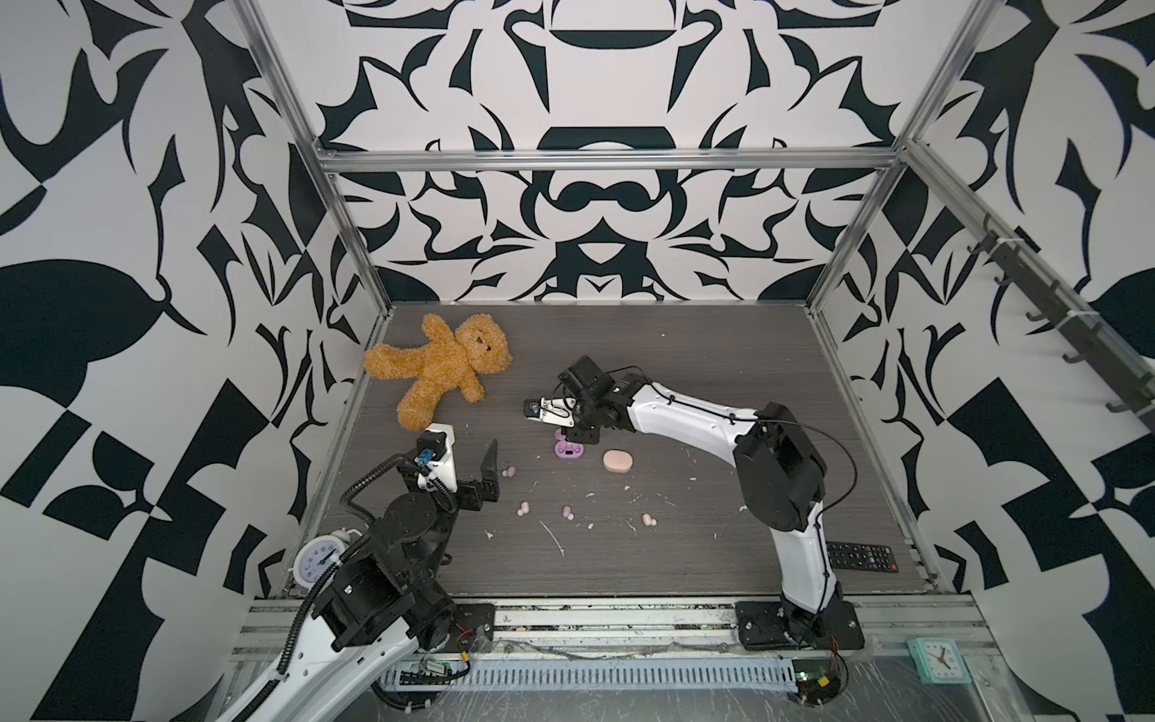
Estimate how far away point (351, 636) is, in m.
0.49
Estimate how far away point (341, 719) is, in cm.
67.6
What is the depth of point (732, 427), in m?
0.55
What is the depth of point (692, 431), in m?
0.59
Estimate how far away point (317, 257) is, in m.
0.98
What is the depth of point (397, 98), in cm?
86.7
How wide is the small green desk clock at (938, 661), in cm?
7.8
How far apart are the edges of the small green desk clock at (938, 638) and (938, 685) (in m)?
0.07
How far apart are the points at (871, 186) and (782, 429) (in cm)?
78.1
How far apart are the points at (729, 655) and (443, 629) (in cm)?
45.4
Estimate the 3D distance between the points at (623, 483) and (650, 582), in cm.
18.6
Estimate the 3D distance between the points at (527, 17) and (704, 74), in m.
0.33
